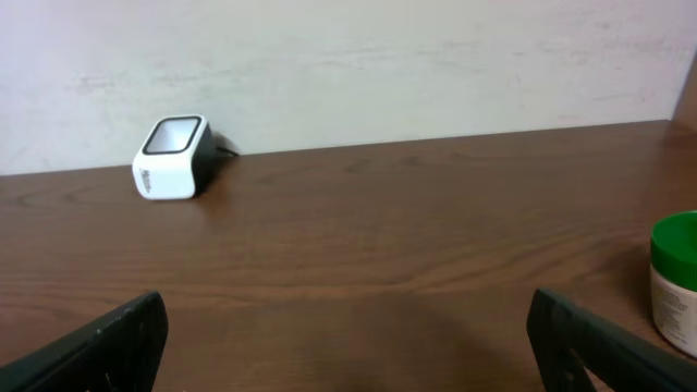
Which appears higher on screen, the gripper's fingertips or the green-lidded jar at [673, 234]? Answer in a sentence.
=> In the photo, the green-lidded jar at [673, 234] appears higher than the gripper's fingertips.
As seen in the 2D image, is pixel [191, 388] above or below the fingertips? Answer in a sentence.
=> In the 2D image, pixel [191, 388] is below the fingertips.
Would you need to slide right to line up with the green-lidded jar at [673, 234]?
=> Yes
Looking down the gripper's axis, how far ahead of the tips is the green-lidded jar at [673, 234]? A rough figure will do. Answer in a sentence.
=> The approach depth from the fingertips to the green-lidded jar at [673, 234] is about 14 cm.
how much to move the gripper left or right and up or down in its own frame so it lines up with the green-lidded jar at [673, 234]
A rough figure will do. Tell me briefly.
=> Move 23 cm to the right and 5 cm down.
